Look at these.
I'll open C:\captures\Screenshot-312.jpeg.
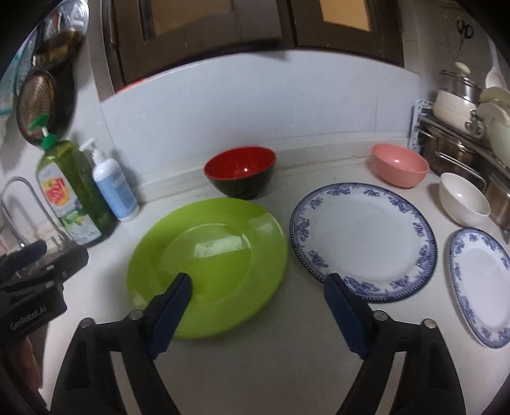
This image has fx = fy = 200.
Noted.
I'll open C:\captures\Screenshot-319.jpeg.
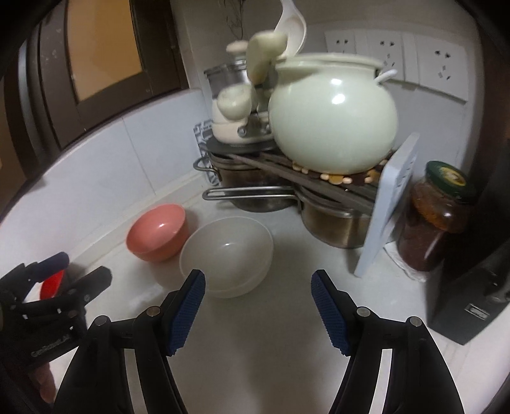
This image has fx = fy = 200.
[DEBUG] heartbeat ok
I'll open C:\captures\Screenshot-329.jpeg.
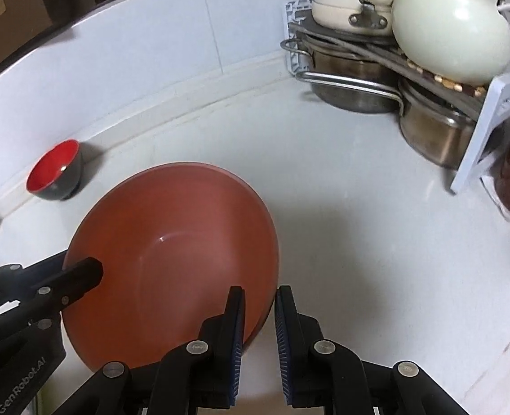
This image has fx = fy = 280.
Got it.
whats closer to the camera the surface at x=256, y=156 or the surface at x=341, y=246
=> the surface at x=341, y=246
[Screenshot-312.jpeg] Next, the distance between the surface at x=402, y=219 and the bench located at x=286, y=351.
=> roughly 24.9 centimetres
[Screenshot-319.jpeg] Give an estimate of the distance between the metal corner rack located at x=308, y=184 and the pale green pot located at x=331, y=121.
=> roughly 8.0 centimetres
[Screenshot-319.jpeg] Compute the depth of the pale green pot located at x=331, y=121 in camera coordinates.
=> roughly 14.9 centimetres
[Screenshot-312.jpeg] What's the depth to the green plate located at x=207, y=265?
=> roughly 24.2 centimetres
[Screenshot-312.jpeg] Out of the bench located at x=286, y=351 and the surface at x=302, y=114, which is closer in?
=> the bench located at x=286, y=351
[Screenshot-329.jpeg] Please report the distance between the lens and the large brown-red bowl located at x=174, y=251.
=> roughly 18.0 centimetres
